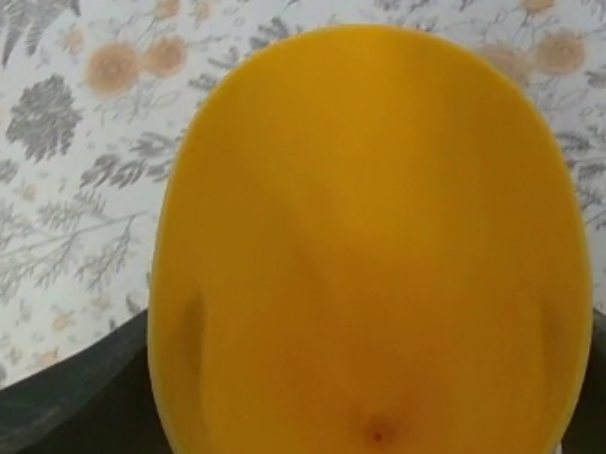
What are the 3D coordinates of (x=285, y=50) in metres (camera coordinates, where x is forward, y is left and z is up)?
(0.128, 0.003, 0.031)

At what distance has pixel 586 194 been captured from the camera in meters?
0.398

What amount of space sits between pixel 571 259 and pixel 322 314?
59 millimetres

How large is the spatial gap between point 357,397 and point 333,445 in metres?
0.013

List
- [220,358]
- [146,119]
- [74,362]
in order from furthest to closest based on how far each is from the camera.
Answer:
[146,119] > [220,358] > [74,362]

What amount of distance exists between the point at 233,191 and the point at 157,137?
0.373 metres

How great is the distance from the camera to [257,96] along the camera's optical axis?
131 mm

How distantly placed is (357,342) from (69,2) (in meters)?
0.467

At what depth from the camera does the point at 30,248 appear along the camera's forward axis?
50.5 cm

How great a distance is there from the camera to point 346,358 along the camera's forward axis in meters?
0.158

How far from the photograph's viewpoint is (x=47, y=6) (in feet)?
1.805

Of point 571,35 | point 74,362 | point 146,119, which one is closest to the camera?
point 74,362

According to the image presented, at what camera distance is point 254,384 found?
0.139 m

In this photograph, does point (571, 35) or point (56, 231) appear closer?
point (571, 35)

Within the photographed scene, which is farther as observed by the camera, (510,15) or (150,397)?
(510,15)

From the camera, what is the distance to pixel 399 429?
0.156 meters

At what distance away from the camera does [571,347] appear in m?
0.110

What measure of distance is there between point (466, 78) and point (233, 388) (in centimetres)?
7.0

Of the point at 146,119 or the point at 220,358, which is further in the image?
the point at 146,119

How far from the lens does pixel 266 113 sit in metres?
0.133

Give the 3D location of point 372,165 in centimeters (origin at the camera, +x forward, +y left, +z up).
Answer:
(14.3, -1.4, 1.2)

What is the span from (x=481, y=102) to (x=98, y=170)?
0.414 meters

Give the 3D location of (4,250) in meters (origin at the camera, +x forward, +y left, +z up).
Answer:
(0.512, 0.201, -0.016)
